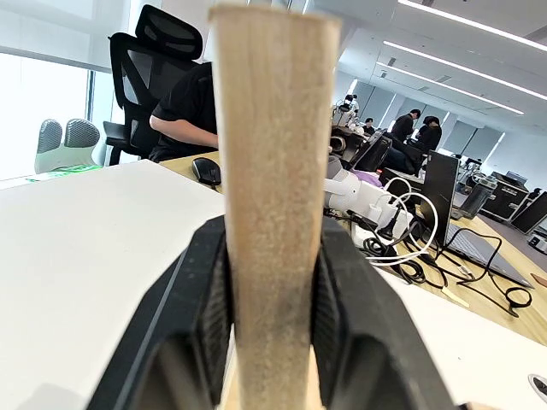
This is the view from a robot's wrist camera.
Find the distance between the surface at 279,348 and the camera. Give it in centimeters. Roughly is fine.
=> Looks like 8 cm.
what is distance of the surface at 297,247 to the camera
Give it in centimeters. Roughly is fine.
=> 6 cm or so.
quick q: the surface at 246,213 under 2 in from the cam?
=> No
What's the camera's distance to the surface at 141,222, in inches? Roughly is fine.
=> 14 in, roughly.
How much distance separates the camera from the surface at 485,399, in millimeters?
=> Somewhere near 287 mm.
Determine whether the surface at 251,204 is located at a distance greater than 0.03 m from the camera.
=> Yes
